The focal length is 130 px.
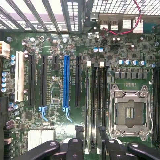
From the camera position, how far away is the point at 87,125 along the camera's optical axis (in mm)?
234

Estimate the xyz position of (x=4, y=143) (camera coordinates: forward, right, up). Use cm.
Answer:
(22.1, -12.8, -10.7)

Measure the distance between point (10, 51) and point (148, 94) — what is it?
0.263 meters

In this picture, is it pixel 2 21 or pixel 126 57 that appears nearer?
pixel 2 21

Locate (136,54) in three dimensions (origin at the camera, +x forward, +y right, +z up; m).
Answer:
(0.240, 0.105, 0.047)

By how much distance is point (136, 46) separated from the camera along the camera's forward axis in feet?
0.789

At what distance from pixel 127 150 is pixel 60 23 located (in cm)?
18.7

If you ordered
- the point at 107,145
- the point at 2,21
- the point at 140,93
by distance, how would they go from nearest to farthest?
the point at 107,145, the point at 2,21, the point at 140,93

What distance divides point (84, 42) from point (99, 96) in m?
0.102

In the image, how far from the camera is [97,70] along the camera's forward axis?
0.777 feet

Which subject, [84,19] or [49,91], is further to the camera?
[49,91]

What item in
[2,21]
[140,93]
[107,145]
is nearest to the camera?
[107,145]

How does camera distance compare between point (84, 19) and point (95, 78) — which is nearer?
point (84, 19)

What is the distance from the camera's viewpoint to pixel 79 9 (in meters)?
0.159

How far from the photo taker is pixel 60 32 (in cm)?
23.8

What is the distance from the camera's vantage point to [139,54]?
0.788 ft

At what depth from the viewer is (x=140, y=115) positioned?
0.235 meters

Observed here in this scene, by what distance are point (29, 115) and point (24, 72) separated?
0.077 metres

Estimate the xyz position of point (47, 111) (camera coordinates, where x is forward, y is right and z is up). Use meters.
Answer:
(0.237, -0.058, -0.056)

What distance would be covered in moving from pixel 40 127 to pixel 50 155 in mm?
160

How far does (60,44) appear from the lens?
9.45 inches

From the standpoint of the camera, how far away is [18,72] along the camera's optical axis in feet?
0.735
